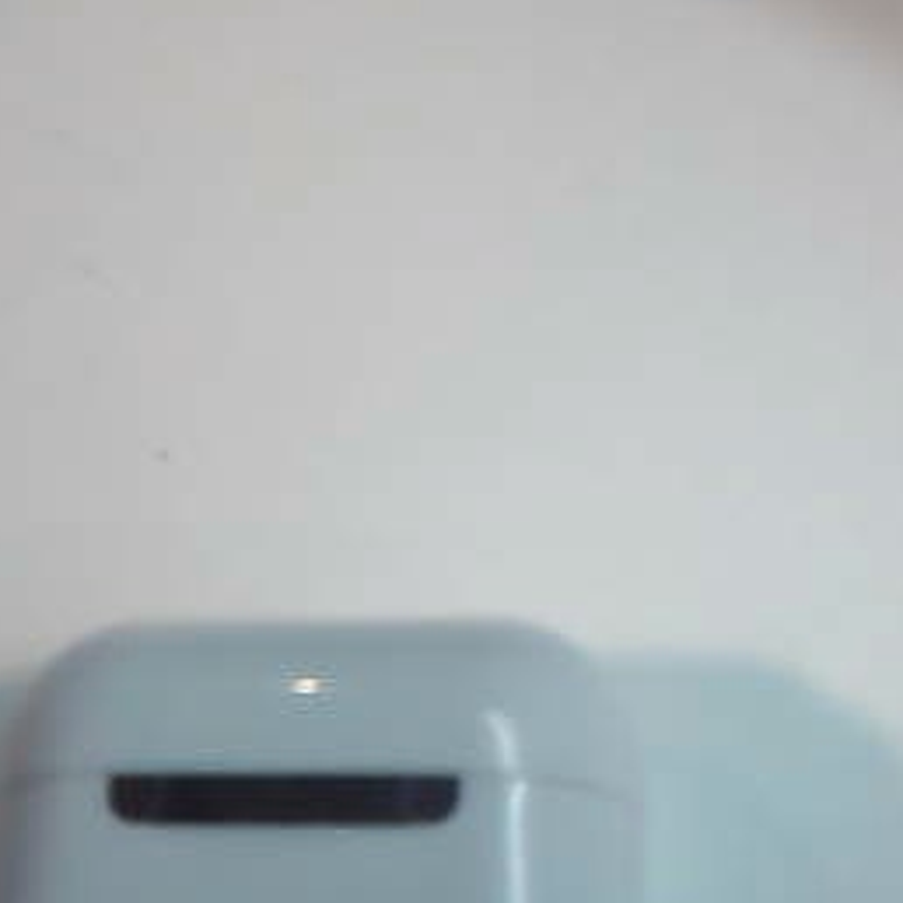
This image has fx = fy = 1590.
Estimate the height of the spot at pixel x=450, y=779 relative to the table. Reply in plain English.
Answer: The spot at pixel x=450, y=779 is 0.9 inches above the table.
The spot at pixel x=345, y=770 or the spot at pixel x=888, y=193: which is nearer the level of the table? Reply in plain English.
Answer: The one that's lower is the spot at pixel x=888, y=193.
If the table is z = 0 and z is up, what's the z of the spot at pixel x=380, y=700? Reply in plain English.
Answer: Relative to the table, the height of the spot at pixel x=380, y=700 is 0.8 inches.
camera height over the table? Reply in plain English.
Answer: The lens's height over the table is 4.5 inches.
